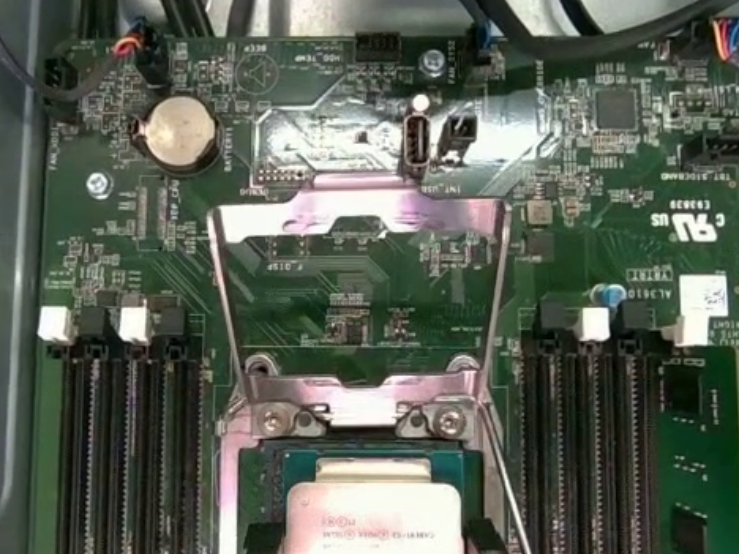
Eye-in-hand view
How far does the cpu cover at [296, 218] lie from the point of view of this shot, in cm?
That's 17.4 centimetres.

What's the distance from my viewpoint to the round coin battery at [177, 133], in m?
0.171 metres from the camera.

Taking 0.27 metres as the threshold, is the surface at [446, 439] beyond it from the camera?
no

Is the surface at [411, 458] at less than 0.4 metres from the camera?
yes

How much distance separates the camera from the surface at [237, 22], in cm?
It's about 19.6 centimetres away.

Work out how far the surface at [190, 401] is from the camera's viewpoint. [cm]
About 16.7 centimetres.

